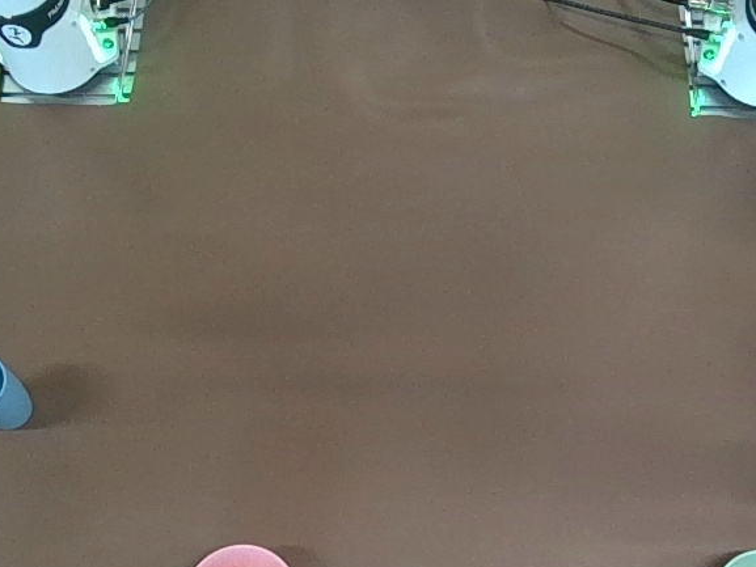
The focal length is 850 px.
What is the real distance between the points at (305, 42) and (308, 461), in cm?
63.4
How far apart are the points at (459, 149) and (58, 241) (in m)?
0.572
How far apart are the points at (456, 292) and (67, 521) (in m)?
0.578
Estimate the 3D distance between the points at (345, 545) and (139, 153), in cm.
63.5
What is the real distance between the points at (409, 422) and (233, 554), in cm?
27.3
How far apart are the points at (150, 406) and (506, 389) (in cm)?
46.1
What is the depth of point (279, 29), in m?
1.283
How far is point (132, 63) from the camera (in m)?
1.272
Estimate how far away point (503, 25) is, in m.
1.268
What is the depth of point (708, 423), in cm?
109.3
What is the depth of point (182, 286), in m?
1.156
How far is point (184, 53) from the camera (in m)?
1.270
